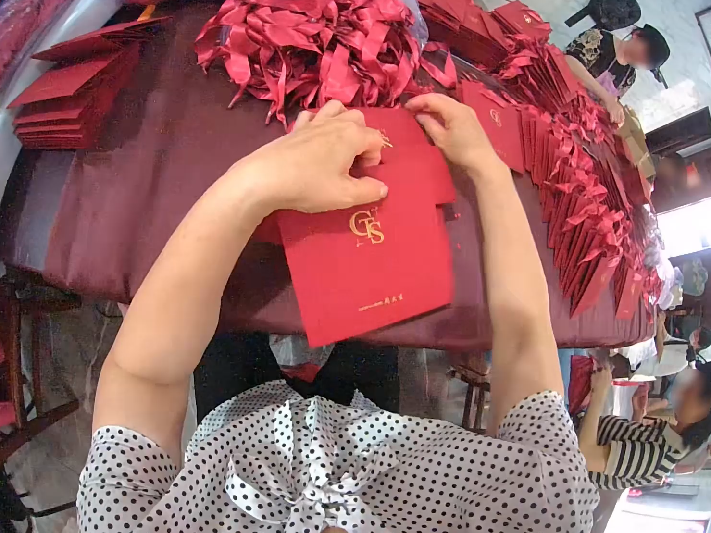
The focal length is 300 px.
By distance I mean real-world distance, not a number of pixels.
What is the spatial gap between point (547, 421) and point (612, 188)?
607 mm

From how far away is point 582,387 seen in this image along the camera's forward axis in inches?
26.85

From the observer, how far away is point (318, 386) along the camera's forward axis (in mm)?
1035

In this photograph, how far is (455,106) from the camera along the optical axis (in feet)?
0.971

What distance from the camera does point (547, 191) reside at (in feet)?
1.422

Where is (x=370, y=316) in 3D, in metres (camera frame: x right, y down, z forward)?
(0.013, 0.043, 0.250)

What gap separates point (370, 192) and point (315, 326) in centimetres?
11.5

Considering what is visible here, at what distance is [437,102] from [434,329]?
269 millimetres

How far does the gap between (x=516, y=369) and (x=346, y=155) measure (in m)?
0.246

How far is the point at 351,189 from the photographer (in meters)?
0.200

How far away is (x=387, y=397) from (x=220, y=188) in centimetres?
113.5

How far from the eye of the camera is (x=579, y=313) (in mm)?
471

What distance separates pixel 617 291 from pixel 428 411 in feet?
3.095

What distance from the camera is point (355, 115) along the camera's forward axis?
0.726 ft

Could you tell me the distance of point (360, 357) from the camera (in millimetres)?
1063

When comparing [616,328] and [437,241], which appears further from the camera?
[616,328]

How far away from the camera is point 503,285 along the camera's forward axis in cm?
29.2

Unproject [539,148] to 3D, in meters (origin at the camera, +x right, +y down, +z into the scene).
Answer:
(0.346, -0.225, 0.445)

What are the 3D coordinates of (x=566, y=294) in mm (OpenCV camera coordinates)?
(385, 52, 436)
